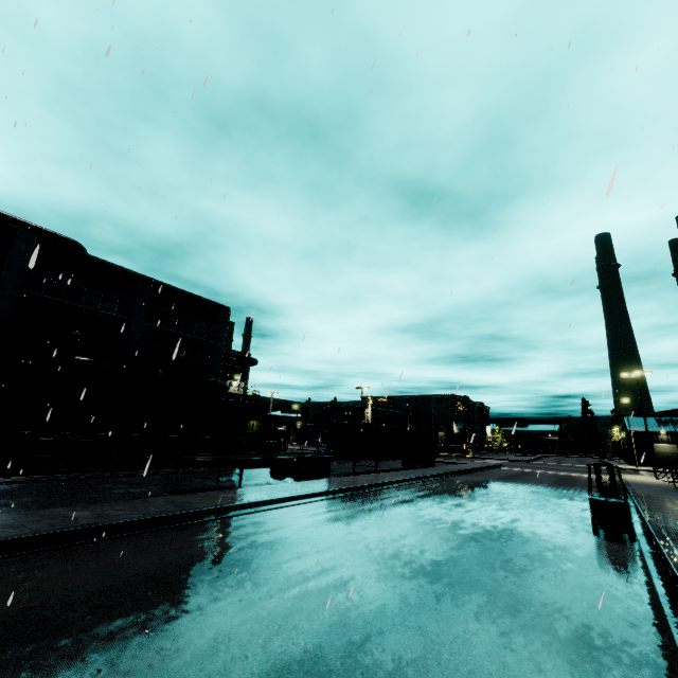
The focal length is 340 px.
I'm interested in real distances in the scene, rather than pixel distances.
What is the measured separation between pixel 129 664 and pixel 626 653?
6617mm

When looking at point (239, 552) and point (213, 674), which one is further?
point (239, 552)

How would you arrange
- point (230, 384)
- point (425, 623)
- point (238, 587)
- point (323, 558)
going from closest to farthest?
point (425, 623)
point (238, 587)
point (323, 558)
point (230, 384)

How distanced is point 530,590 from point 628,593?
6.60ft

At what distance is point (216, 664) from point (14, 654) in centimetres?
247

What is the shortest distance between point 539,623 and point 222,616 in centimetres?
503

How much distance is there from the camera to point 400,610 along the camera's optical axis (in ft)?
18.5

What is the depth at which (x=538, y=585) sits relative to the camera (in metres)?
6.95

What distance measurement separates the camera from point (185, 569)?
6.86 m

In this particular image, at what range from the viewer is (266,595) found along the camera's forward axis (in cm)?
592

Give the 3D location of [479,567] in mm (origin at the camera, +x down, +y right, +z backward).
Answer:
(5240, 3222, -7781)

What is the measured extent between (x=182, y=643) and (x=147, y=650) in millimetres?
411

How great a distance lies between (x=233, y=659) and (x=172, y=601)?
1986 mm

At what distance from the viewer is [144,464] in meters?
21.4

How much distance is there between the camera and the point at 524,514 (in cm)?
1395

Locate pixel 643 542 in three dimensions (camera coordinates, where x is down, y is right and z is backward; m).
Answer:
(6.16, 9.20, -10.24)

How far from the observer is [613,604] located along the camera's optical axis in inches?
246

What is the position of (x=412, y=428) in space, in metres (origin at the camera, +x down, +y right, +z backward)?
(8.53, 7.02, -32.31)

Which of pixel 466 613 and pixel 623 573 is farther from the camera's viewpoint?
pixel 623 573

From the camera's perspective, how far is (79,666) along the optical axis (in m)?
3.98

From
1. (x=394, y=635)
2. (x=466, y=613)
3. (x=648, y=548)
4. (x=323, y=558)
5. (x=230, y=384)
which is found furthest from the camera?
(x=230, y=384)

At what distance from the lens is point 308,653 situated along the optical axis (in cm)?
443

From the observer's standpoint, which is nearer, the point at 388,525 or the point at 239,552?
the point at 239,552
